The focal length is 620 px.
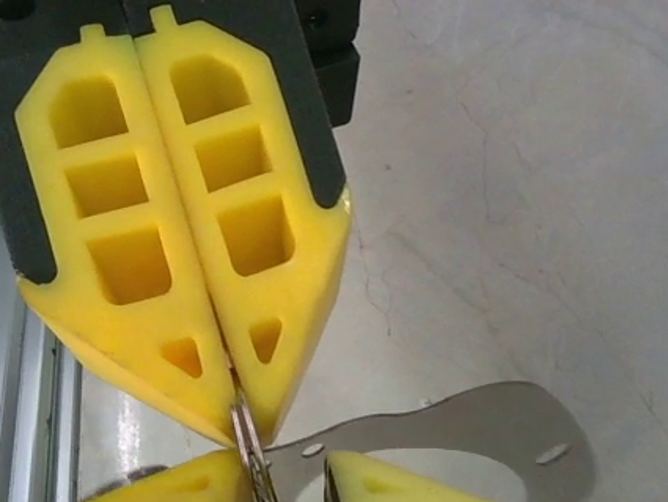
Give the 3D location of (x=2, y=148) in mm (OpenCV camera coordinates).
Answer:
(-48, -15, 85)

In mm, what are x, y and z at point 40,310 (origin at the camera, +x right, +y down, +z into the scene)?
(-41, 8, 82)

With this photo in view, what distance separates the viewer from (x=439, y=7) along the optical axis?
423mm

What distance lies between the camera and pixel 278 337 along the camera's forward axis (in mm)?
90

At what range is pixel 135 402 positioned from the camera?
290 millimetres

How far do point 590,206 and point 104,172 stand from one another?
11.56 inches

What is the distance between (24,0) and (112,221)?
1.71 inches

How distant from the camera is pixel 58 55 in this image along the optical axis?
89mm

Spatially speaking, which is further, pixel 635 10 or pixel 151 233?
pixel 635 10

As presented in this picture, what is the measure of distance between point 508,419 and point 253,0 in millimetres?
230

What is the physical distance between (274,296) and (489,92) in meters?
0.323

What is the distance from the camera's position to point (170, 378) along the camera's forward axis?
0.085m

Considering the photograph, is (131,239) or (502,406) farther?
(502,406)

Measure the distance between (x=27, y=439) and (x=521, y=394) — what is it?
9.09 inches

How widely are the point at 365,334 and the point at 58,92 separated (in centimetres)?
23.0

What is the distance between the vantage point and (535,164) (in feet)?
1.142

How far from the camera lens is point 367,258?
1.061 feet

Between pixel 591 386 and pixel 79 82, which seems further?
pixel 591 386

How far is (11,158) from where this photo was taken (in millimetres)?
85

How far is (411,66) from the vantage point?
1.296 ft

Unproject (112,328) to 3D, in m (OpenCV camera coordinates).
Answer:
(-0.031, 0.011, 0.084)

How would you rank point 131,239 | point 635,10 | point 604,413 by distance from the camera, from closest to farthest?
point 131,239 → point 604,413 → point 635,10

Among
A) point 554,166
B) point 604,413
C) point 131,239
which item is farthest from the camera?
point 554,166
